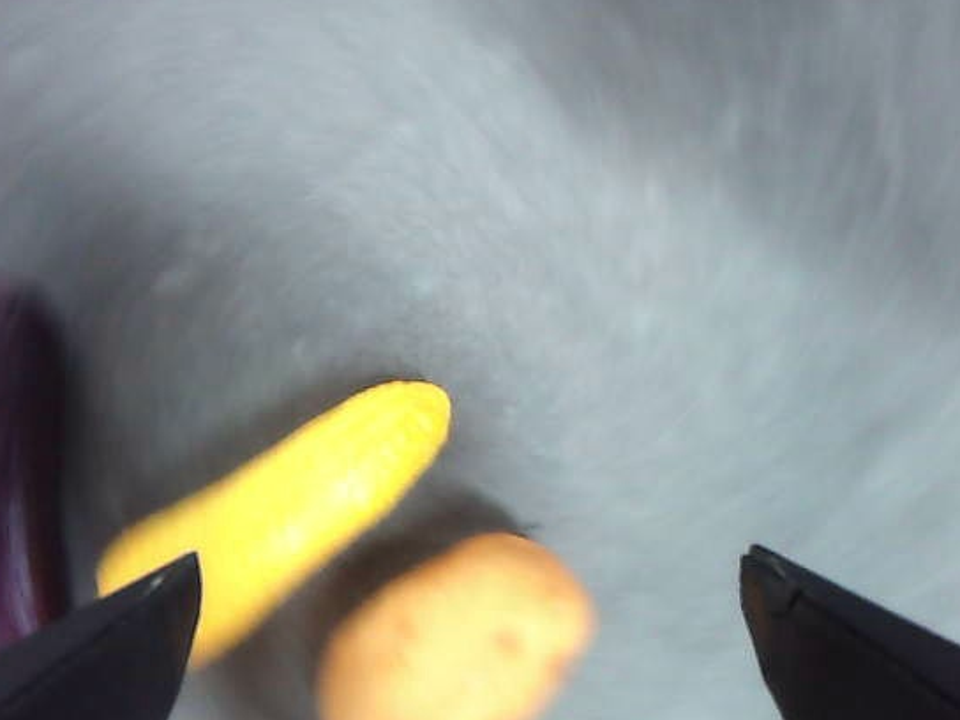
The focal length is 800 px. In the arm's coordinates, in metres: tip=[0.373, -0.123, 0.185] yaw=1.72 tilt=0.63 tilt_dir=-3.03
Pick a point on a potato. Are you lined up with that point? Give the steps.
Potato: pixel (452, 660)
Spot straight below the gripper: (462, 602)
Gap right in the image ≈ -0.004 m
Gap up in the image ≈ -0.017 m
Image right, in the arm's axes = (cos(yaw), sin(yaw)) = (cos(1.72), sin(1.72)) = (-0.149, 0.989)
Image up, in the arm's axes = (-sin(yaw), cos(yaw)) = (-0.989, -0.149)
Move = gap right × image right + gap up × image up = -0.004 × (-0.149, 0.989) + (-0.017) × (-0.989, -0.149) = (0.017, -0.001) m
New position = tip + move = (0.373, -0.123) + (0.017, -0.001) = (0.390, -0.124) m
Length of the move = √(0.017² + (-0.001)²) = 0.017 m
Lined up (within 0.02 m)? 0.017 < 0.02, so yes
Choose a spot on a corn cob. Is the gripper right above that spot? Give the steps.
Corn cob: pixel (293, 502)
Spot straight below the gripper: (462, 602)
Gap right in the image ≈ -0.057 m
Gap up in the image ≈ 0.034 m
Image right, in the arm's axes = (cos(yaw), sin(yaw)) = (cos(1.72), sin(1.72)) = (-0.149, 0.989)
Image up, in the arm's axes = (-sin(yaw), cos(yaw)) = (-0.989, -0.149)
Move = gap right × image right + gap up × image up = -0.057 × (-0.149, 0.989) + 0.034 × (-0.989, -0.149) = (-0.025, -0.061) m
New position = tip + move = (0.373, -0.123) + (-0.025, -0.061) = (0.348, -0.184) m
Length of the move = √((-0.025)² + (-0.061)²) = 0.066 m
Lined up (within 0.02 m)? 0.066 ≥ 0.02, so no
